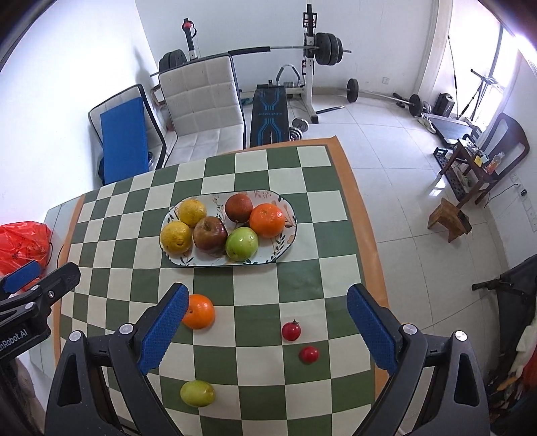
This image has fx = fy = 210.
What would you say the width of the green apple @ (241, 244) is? 59 mm
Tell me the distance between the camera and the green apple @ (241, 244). 328 mm
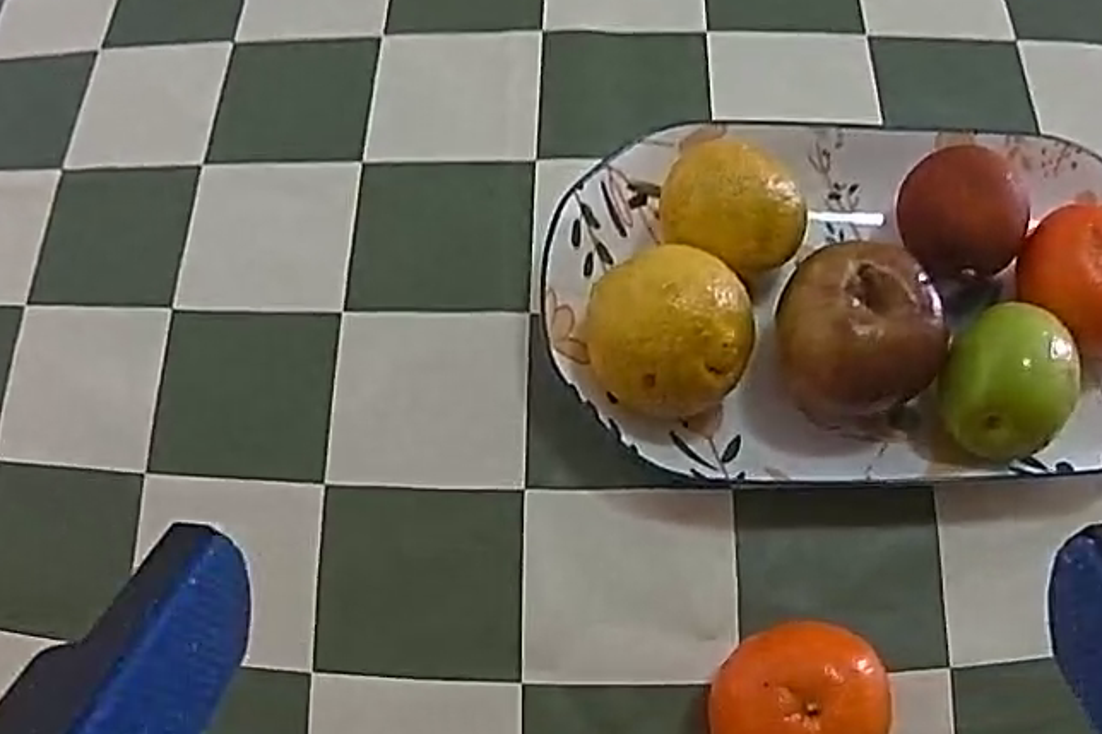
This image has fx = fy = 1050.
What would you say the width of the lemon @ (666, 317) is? 59 mm
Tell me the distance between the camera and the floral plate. 382 mm
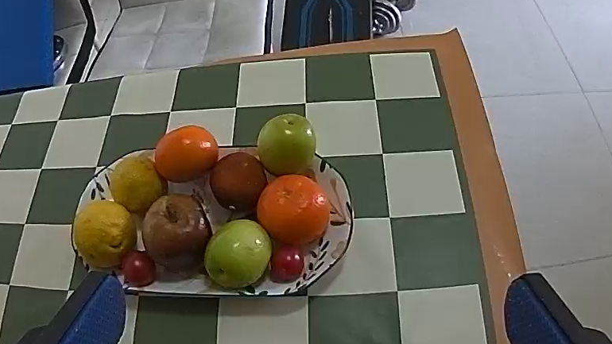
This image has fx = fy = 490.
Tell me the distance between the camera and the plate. 421 mm
